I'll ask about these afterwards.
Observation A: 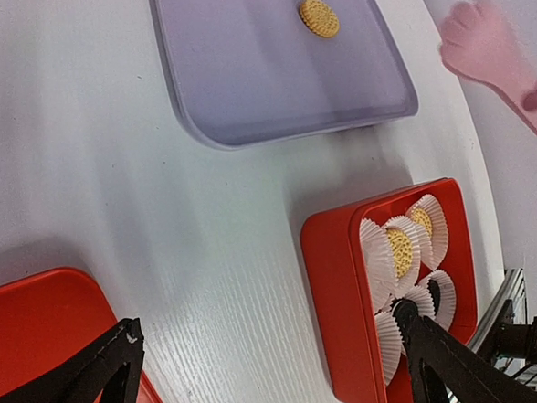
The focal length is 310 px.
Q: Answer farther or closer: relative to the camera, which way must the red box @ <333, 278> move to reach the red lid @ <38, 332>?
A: closer
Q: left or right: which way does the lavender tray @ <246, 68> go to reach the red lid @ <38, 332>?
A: left
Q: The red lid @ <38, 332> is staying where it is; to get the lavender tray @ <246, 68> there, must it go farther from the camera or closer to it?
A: closer
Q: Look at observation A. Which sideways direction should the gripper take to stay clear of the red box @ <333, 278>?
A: left
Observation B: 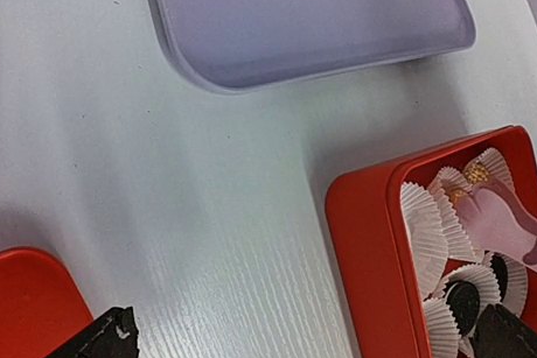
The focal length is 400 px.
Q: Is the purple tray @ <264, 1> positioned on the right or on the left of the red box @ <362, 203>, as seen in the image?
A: left
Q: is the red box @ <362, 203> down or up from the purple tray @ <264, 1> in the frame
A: down
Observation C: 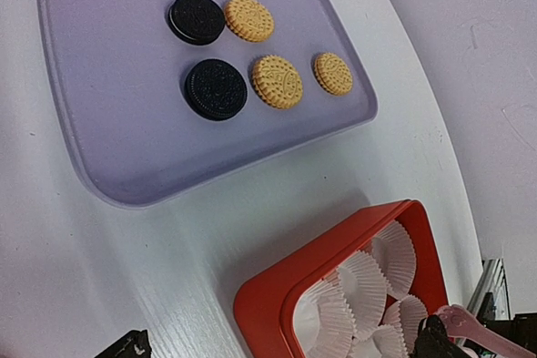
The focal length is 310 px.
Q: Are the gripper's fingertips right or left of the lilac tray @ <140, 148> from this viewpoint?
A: right
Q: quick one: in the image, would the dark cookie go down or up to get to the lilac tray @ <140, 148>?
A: down
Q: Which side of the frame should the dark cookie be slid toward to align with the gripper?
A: right
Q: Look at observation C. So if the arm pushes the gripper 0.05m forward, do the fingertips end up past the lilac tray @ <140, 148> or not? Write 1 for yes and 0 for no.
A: 0
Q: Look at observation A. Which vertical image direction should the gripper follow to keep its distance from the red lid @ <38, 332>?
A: up
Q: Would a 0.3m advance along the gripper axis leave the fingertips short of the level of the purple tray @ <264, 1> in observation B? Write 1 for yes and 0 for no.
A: 0
